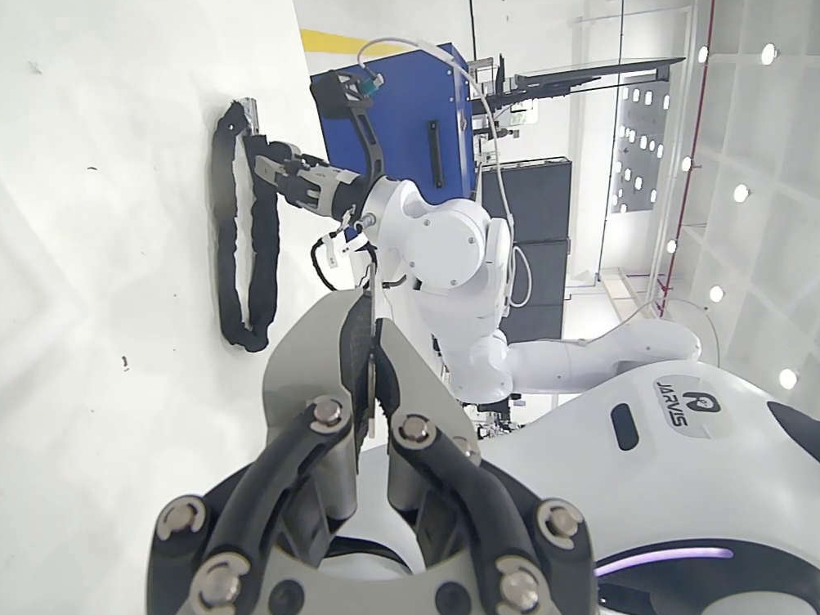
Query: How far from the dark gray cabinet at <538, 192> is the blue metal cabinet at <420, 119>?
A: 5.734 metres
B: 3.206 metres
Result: B
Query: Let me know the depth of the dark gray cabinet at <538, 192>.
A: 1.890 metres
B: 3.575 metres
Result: B
